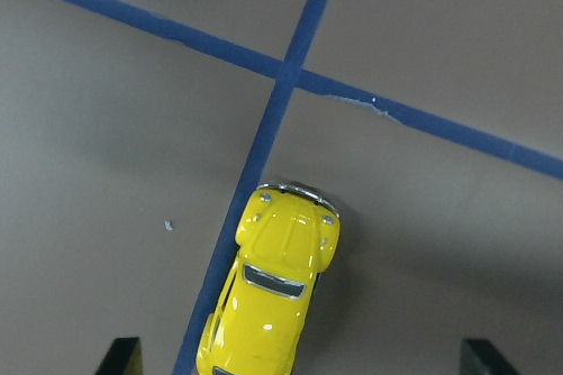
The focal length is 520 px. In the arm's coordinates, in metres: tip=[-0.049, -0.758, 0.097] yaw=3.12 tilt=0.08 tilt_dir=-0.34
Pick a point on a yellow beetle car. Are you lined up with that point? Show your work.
Yellow beetle car: at (288, 231)
Where the gripper would land: (296, 281)
Gap right in the picture ≈ -0.003 m
Gap up in the picture ≈ 0.021 m
Picture right, in the arm's axes = (cos(yaw), sin(yaw)) = (cos(3.12), sin(3.12)) = (-1.000, 0.022)
Picture up, in the arm's axes = (-sin(yaw), cos(yaw)) = (-0.022, -1.000)
Move = gap right × picture right + gap up × picture up = -0.003 × (-1.000, 0.022) + 0.021 × (-0.022, -1.000) = (0.003, -0.021) m
Goal = tip + move = (-0.049, -0.758) + (0.003, -0.021) = (-0.046, -0.779) m
Distance to move = √(0.003² + (-0.021)²) = 0.021 m
Lined up (within 0.02 m)? 0.021 ≥ 0.02, so no
